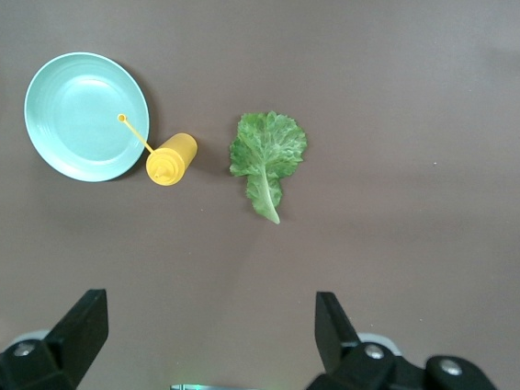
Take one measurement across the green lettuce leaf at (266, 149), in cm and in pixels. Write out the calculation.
True size ~ 13.9 cm
Edge pixels: (249, 198), (280, 114)
Size in the image = sqrt((280 - 249)**2 + (198 - 114)**2) = 90 px
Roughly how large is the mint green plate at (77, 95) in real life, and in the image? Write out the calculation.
True size ~ 19.8 cm
Edge pixels: (39, 69), (133, 164)
Size in the image = sqrt((133 - 39)**2 + (164 - 69)**2) = 134 px
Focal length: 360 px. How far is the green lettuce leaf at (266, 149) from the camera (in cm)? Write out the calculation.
Distance = focal length * true size / size in the image = 360 * 13.9 / 90 = 55.6 cm
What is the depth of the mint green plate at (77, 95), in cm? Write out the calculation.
Distance = focal length * true size / size in the image = 360 * 19.8 / 134 = 53.2 cm
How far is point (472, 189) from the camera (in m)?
0.561
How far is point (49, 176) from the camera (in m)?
0.599
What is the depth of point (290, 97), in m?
0.545
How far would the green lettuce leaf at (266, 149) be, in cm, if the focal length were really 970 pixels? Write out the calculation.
Distance = focal length * true size / size in the image = 970 * 13.9 / 90 = 149.8 cm
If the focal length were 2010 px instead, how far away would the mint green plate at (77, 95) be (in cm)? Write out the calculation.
Distance = focal length * true size / size in the image = 2010 * 19.8 / 134 = 297.0 cm
